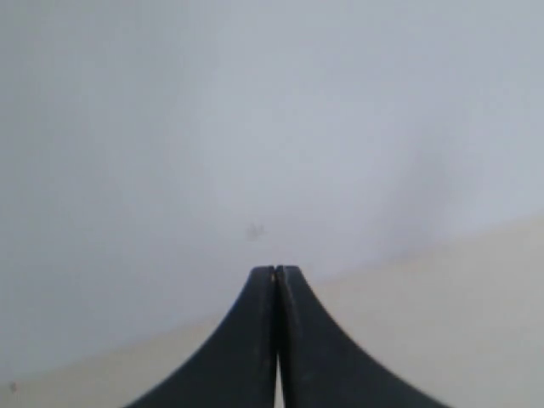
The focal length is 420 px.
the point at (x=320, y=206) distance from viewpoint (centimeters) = 64.3
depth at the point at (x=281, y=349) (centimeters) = 9.8
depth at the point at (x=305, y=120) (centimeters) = 58.0
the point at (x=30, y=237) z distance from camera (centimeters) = 54.3
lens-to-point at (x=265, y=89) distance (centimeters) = 54.8
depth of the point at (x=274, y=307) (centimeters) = 9.5
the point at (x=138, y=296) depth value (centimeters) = 61.8
